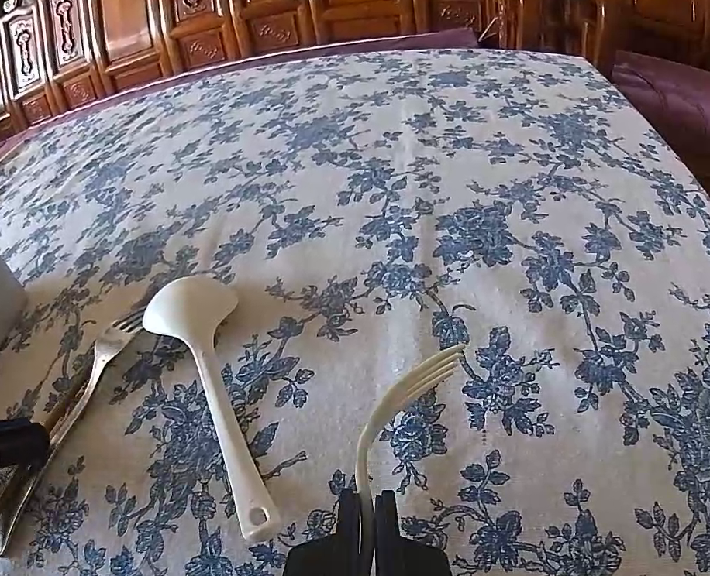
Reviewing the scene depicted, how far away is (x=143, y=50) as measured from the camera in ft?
4.104

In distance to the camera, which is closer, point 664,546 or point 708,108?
point 664,546

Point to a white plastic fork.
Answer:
(381, 409)

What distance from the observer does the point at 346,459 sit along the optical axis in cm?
18.3

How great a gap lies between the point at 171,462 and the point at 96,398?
7.1 centimetres

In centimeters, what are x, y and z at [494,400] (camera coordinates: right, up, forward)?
(6.0, -4.7, 19.4)

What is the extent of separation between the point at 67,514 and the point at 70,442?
42 mm

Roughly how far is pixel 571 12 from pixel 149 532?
996mm

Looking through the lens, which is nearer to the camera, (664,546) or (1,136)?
(664,546)

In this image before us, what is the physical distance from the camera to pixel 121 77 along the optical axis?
4.271 ft

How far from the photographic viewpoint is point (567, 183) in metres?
0.318

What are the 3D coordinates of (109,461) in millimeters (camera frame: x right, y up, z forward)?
(-119, -78, 197)

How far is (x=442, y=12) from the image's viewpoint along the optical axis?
110.1cm

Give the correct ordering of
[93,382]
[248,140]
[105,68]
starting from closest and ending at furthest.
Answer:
1. [93,382]
2. [248,140]
3. [105,68]

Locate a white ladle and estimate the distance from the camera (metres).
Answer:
(215, 393), 0.209 metres

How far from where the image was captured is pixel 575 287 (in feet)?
0.783

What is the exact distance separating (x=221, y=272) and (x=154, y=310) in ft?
0.192

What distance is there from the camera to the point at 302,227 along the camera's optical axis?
12.21 inches

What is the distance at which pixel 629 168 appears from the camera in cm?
33.2
